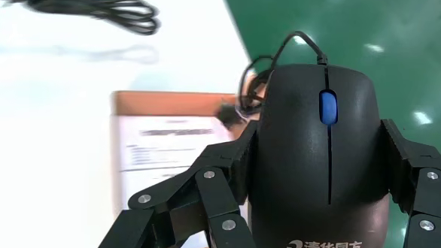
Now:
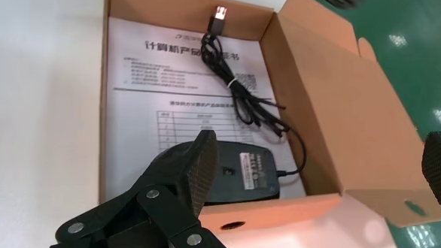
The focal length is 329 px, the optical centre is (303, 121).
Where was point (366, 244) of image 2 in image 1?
out of view
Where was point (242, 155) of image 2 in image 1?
hidden
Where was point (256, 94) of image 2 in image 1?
hidden
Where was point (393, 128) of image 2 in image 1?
hidden
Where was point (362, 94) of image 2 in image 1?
hidden
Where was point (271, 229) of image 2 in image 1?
out of view
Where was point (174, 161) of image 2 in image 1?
on the gripper
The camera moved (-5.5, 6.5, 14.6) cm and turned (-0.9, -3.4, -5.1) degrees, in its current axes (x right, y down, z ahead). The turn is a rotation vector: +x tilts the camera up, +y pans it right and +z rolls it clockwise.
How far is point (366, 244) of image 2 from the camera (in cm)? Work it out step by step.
Same point in image 1: out of view, so can't triangulate
Depth ≈ 34.7 cm
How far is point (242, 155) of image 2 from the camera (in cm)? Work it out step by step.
Same point in image 1: hidden, so can't triangulate
Depth ≈ 29.1 cm
